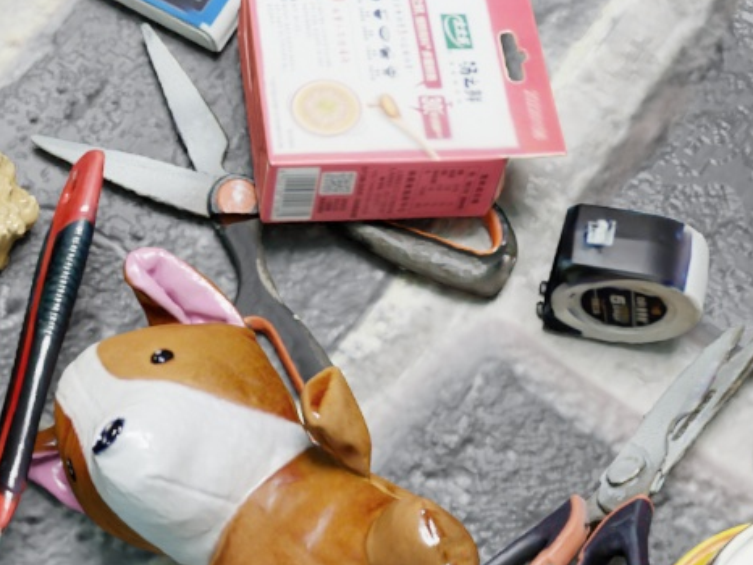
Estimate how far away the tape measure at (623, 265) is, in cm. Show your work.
Edges: (541, 289), (706, 289)
Real size across the view ≈ 7.0 cm
Size in the image = 706 - 541 = 165 px
Focal length ≈ 1480 px
Depth = focal length × real size / size in the image = 1480 × 7.0 / 165 = 62.8 cm
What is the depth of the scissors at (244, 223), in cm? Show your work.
Edges: (148, 25), (446, 285)
Real size across the view ≈ 17.6 cm
Size in the image = √((446 - 148)² + (285 - 25)²) = 395 px
Depth = focal length × real size / size in the image = 1480 × 17.6 / 395 = 65.9 cm
